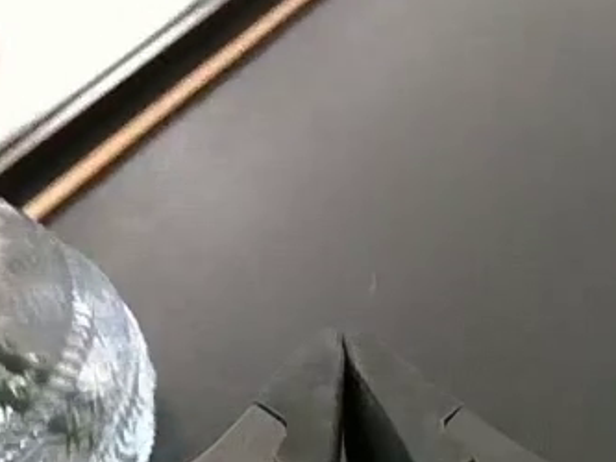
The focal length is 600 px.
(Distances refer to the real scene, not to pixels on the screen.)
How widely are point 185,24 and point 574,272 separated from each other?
0.626 feet

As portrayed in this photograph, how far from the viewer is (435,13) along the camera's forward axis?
9.89 inches

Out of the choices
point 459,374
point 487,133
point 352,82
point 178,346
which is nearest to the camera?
point 459,374

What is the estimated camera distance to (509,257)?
17.0cm

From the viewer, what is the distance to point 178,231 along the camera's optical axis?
0.686ft

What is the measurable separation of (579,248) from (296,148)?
10.2 cm

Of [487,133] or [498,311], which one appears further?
[487,133]

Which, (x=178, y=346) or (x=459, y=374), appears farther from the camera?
(x=178, y=346)

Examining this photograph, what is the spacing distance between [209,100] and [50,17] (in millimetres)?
2476

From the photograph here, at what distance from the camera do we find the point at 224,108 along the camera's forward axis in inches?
9.74

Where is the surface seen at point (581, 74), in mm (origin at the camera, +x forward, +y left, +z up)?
(208, -93, 53)

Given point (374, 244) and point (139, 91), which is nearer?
point (374, 244)

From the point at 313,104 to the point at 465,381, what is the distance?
12.6 centimetres

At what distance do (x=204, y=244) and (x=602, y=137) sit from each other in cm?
13.1

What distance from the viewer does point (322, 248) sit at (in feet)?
0.619

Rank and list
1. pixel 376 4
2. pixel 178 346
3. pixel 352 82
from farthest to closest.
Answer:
pixel 376 4, pixel 352 82, pixel 178 346

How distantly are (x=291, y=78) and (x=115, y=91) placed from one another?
7.3cm

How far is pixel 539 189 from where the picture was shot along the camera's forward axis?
7.18 inches

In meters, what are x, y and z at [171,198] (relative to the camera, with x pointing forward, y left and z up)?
(0.221, 0.051, 0.012)

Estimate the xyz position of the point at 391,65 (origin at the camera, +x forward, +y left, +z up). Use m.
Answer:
(0.238, -0.032, 0.064)

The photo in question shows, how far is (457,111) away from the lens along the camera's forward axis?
212mm

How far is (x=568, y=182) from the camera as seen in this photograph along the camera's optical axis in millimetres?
181

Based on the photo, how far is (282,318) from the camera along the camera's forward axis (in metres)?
0.176
